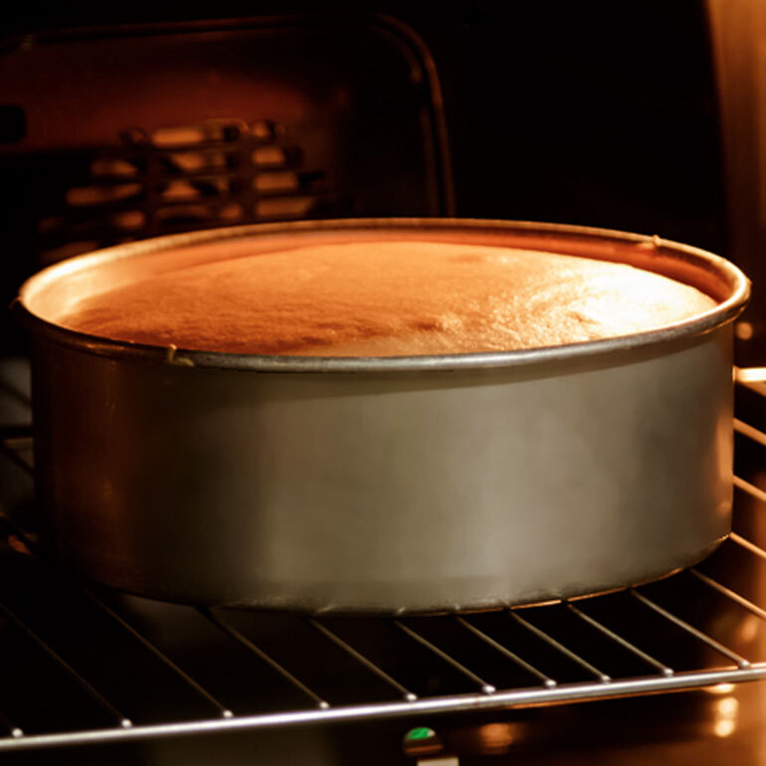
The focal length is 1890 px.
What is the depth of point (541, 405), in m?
0.498
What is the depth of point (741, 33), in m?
0.642
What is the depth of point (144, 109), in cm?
66.9
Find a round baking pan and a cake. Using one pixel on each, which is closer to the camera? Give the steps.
Round baking pan: at (382, 443), depth ≈ 49.4 cm
Cake: at (387, 302), depth ≈ 58.2 cm
Compare the depths: 49.4 < 58.2
Closer: round baking pan
